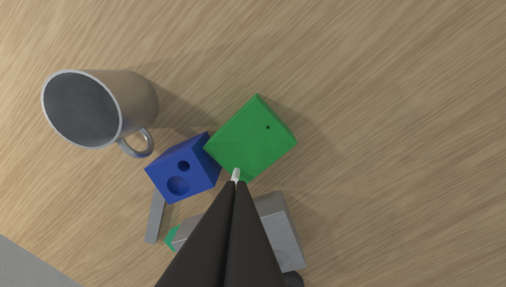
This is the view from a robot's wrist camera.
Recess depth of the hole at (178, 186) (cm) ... 0.9 cm
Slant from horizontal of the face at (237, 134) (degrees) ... 0 degrees
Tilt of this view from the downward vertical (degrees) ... 20 degrees
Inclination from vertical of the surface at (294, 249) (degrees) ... 90 degrees
